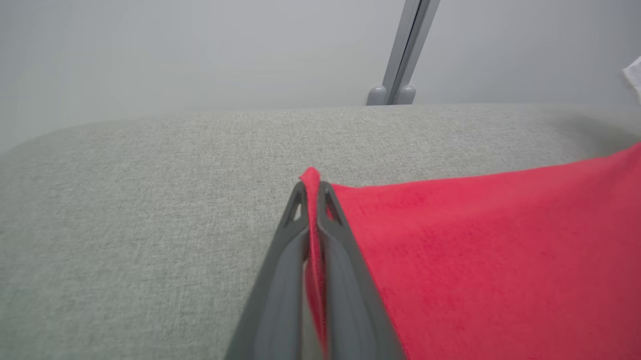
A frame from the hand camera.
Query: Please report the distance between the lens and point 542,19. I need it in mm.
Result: 458 mm
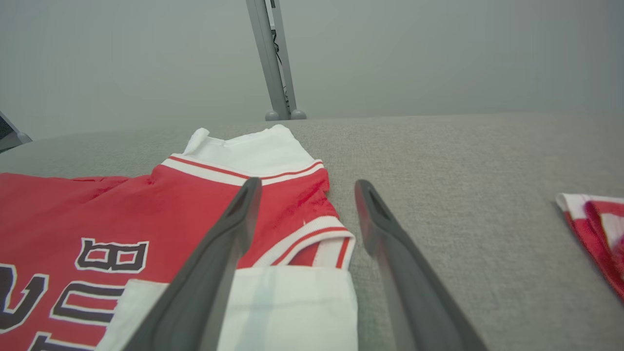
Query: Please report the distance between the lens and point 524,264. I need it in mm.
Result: 135 mm
